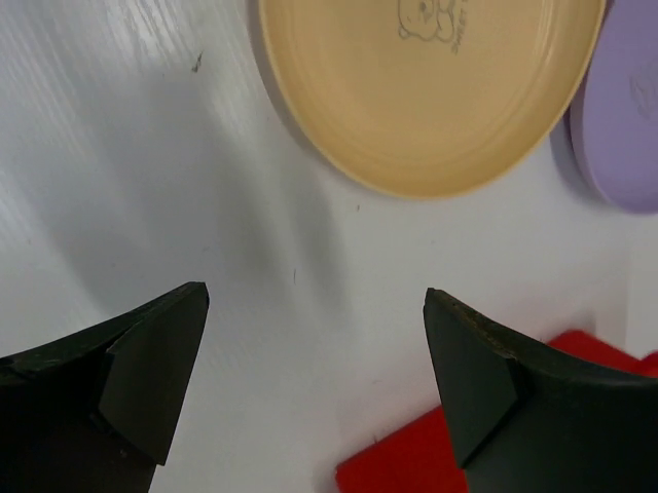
Tell me how far into the scene the yellow plate located at (432, 92) sits, measured from the camera. (in mm) Just the number.
Answer:
234
Guess how far the point at (522, 261) is from the lens. (in mm) Just the number.
Answer:
318
So how far away from us is the bear drawing located at (427, 19) in this picture? (in mm) Just the number.
Answer:
219
Farther one, the point at (573, 397) or the point at (55, 202)?
Answer:
point at (55, 202)
Which of the point at (385, 197) or the point at (212, 114) is the shorter distance from the camera?
Answer:
point at (212, 114)
